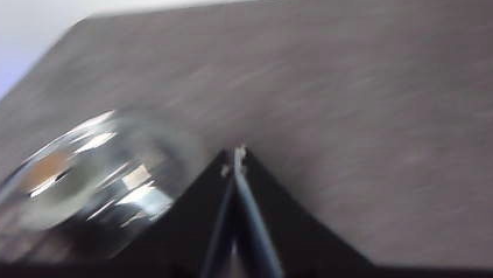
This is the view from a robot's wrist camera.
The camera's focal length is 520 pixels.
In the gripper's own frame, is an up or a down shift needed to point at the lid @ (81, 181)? down
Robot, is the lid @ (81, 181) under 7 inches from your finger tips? nope
